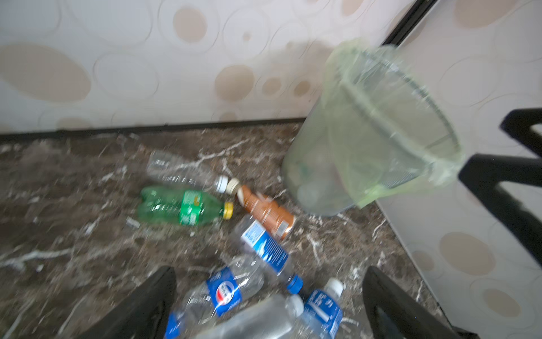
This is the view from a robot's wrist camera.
Operator: Which word wrongly describes where the brown bottle at x=273, y=215 is relative to the green bottle at x=190, y=207, right or left?
Options: left | right
Robot: left
Operator: If the robot pushed the green bottle at x=190, y=207 sideways toward the brown bottle at x=273, y=215, would it push to the left or right, as seen by the camera?
Options: left | right
Robot: right
